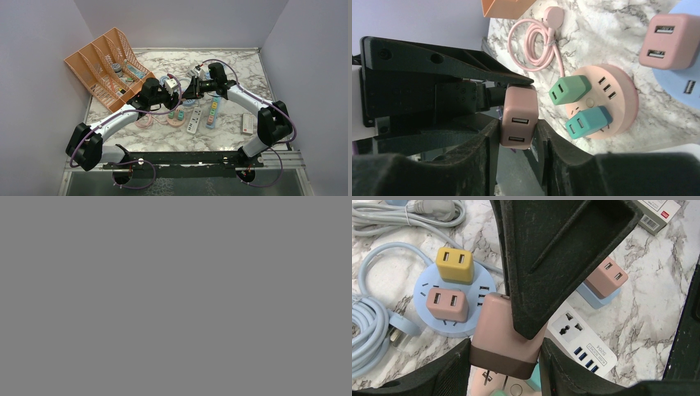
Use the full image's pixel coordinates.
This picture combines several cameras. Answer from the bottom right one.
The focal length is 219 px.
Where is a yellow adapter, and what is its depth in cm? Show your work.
Pixel: (455, 264)
Opposite edges: (436, 262), (473, 268)
Size in the image = sqrt((473 - 436)^2 + (268 - 262)^2) = 37 px
True size: about 4.3 cm
Distance from the camera = focal length * true size / size in the image = 219 * 4.3 / 37 = 25.5 cm
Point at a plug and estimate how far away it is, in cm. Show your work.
Pixel: (505, 336)
Opposite edges: (476, 326), (540, 346)
Size in the image = sqrt((540 - 476)^2 + (346 - 326)^2) = 67 px
True size: about 3.9 cm
Distance from the camera = focal length * true size / size in the image = 219 * 3.9 / 67 = 12.7 cm
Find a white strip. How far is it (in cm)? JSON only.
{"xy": [582, 338], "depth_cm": 29.0}
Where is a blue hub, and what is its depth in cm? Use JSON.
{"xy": [474, 293], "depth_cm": 29.1}
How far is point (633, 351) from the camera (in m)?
0.327
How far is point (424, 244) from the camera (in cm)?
33.6
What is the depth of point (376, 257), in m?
0.320
